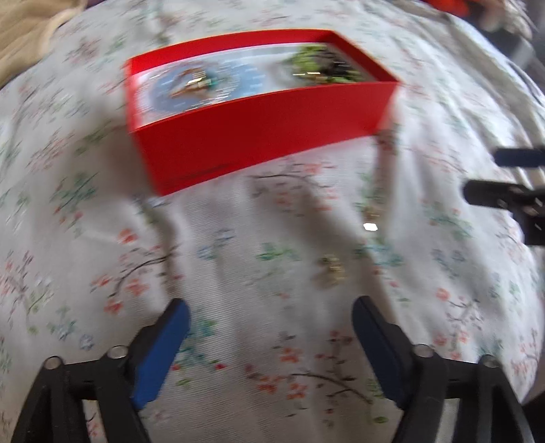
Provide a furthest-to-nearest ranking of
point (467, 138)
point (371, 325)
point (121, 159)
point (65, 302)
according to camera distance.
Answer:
point (467, 138) > point (121, 159) > point (65, 302) > point (371, 325)

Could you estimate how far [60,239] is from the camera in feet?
0.411

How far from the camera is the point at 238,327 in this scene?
12.5 centimetres

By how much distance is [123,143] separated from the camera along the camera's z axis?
0.522ft

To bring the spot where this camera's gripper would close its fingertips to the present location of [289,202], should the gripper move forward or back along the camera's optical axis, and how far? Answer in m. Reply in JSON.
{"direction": "forward", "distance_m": 0.024}

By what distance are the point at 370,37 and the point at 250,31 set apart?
0.245m

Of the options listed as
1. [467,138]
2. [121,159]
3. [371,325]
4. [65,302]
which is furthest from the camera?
[467,138]

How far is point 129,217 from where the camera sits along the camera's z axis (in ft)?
0.455

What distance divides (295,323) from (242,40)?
209mm

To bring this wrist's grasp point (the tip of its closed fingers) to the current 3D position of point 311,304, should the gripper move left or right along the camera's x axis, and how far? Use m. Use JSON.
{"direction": "right", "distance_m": 0.022}

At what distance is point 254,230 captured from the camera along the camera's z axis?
0.487 ft

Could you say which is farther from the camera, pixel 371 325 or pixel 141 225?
pixel 141 225

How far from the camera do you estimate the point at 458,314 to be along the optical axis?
0.134 meters

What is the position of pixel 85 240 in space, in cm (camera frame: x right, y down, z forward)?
(-12.0, 0.7, 12.8)

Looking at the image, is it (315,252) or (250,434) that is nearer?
(250,434)

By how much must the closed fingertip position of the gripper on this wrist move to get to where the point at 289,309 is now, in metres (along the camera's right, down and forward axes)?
(0.009, 0.009, 0.002)

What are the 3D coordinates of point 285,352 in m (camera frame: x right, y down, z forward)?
(0.007, 0.066, 0.122)

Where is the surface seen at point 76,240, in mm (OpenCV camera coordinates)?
(-129, 8, 126)

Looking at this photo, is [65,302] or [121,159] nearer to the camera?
[65,302]

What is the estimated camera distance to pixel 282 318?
5.12 inches

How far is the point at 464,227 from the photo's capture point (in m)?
0.163

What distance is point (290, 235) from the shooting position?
149 mm

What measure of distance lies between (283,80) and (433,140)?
15.6cm

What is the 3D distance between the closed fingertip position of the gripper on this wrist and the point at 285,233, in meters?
0.038

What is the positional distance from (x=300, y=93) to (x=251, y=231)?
0.280ft

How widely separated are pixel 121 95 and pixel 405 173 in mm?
264
